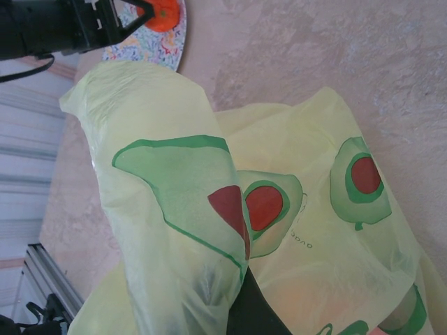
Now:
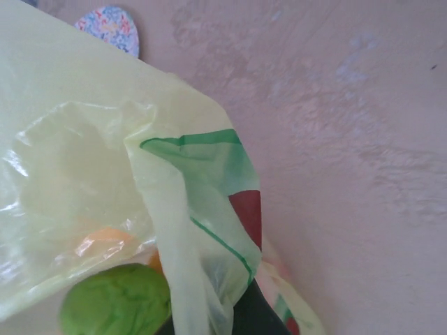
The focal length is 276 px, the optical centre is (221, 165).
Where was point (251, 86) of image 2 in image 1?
[317, 50]
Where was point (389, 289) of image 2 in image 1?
out of view
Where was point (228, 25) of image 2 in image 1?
out of view
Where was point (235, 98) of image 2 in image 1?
[297, 68]
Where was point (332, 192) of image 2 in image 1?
[435, 187]
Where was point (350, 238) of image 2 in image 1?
out of view
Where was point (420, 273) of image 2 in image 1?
out of view
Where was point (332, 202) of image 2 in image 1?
[436, 201]
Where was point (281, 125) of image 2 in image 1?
[358, 98]
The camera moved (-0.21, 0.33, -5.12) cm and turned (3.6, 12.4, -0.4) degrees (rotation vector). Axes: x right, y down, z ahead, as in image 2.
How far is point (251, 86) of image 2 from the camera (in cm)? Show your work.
Match in image 1: (317, 50)
Lens distortion: small
Without the rotation = (317, 50) rotated by (-3.6, -12.4, 0.4) degrees = (253, 75)
Parallax in y = 75 − 86 = -11 px
Pixels from centre = 75 − 165 = -90 px
Depth = (focal length × move down − pixels from centre × move ahead) ÷ parallax = (276 × 0.33 − (-90) × (-5.12)) ÷ (-11) = (91.08 − 460.8) ÷ (-11) = -369.72 ÷ (-11) = 33.6 cm
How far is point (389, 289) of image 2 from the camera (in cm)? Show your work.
Match in image 1: out of view, so can't triangulate
Depth by eye ≈ 24.2 cm
